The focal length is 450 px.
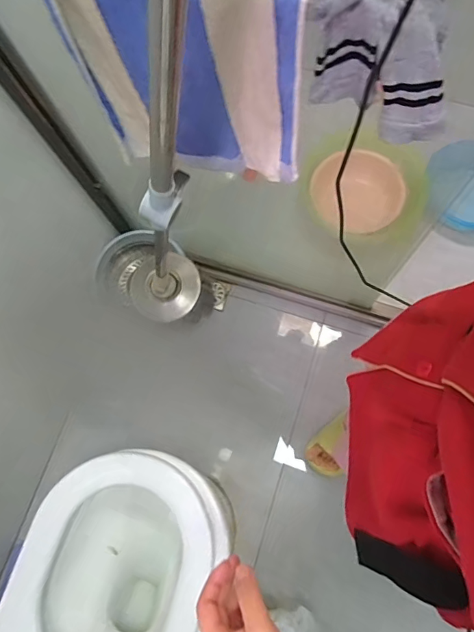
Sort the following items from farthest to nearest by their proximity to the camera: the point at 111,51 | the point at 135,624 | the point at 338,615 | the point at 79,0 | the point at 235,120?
1. the point at 338,615
2. the point at 135,624
3. the point at 235,120
4. the point at 111,51
5. the point at 79,0

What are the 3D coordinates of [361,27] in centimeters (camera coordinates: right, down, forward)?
(10.5, -24.3, 36.1)

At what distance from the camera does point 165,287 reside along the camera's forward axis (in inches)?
37.43

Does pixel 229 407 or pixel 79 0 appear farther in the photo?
pixel 229 407

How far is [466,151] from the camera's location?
125.1 centimetres

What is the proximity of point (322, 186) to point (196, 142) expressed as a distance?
737 millimetres

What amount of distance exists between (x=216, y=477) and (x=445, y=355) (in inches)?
38.42

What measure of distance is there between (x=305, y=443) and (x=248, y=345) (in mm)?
318

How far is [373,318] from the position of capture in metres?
1.267

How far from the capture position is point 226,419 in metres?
1.313

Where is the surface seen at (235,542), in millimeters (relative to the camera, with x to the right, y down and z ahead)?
(-1, 573, 1208)

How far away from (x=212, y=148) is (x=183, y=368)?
0.816 metres

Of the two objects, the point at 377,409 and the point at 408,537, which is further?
the point at 377,409

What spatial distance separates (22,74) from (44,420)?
2.994ft

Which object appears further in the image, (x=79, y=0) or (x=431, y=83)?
(x=79, y=0)

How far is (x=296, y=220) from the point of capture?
1323 millimetres

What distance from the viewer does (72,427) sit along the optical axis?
1.346 m

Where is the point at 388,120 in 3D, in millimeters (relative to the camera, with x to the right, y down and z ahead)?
(142, -184, 410)

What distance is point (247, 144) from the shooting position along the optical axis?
0.591 meters

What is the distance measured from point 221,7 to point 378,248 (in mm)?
942

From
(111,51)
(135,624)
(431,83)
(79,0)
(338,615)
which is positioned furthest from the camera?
(338,615)

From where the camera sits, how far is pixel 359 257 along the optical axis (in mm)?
1254

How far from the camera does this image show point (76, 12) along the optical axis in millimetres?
455
